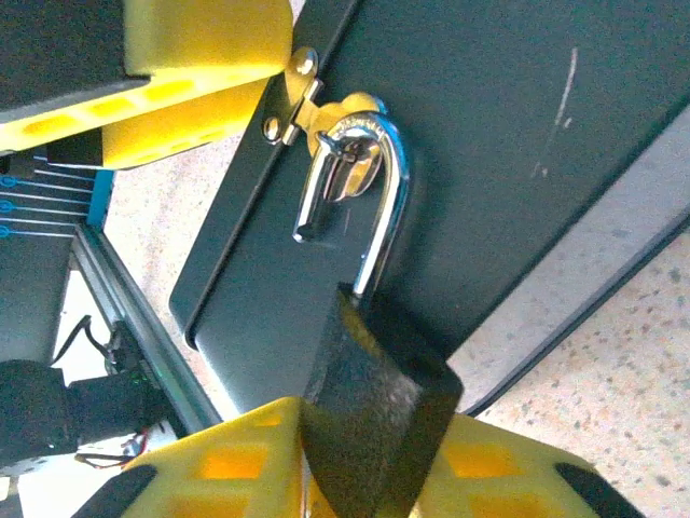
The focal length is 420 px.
the padlock @ (x=372, y=394) depth from viewpoint = 6.1 cm.
distance from fingertips to the tin @ (x=485, y=163) = 6.0 cm.
the silvery shackle @ (x=390, y=205) lateral position vs fingertips = Right: 0.6 cm.
the hasp @ (x=293, y=97) distance from fingertips = 7.3 cm.
in-plane offset from the gripper axis to the padlock @ (x=372, y=394) = Right: 0.2 cm; up: 2.8 cm.
